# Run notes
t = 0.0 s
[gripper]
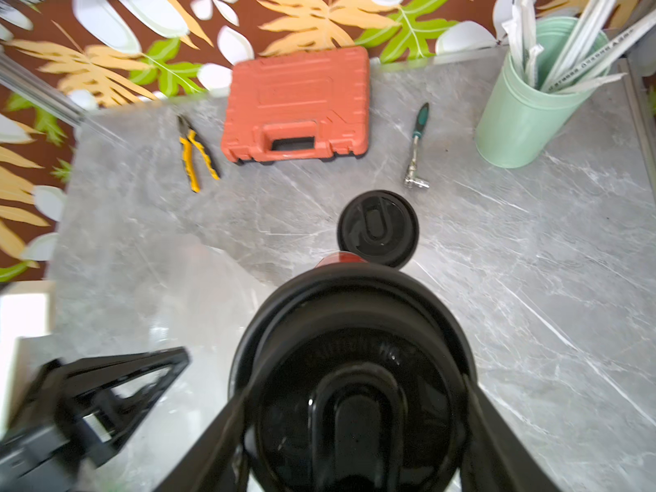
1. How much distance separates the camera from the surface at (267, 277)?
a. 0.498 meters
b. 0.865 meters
a
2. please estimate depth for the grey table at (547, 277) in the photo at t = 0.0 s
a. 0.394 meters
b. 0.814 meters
a
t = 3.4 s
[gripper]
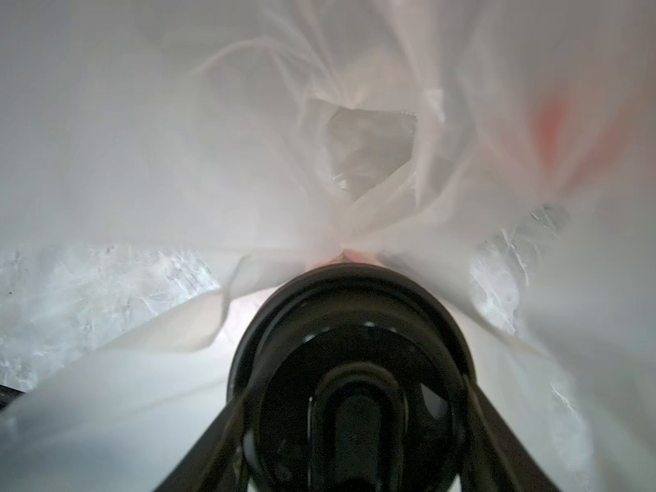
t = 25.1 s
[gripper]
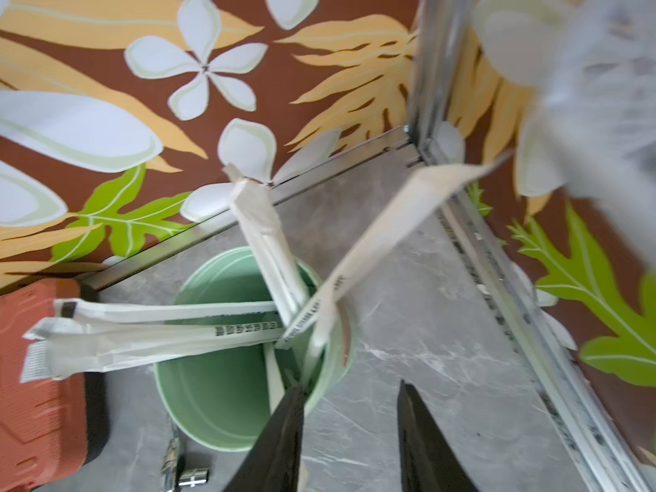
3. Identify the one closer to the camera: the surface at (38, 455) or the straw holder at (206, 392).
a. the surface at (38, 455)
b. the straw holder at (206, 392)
b
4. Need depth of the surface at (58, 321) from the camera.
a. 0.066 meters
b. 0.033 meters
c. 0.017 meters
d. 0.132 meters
d
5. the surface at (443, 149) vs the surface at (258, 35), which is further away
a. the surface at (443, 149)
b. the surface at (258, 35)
a
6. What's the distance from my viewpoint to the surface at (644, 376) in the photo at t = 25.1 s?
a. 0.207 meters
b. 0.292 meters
a
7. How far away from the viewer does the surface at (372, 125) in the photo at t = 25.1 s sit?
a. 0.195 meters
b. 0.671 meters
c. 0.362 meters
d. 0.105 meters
c
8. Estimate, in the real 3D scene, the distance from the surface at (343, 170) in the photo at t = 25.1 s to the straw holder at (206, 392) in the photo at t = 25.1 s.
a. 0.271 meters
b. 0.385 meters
a
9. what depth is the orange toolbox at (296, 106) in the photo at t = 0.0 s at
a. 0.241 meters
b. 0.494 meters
b
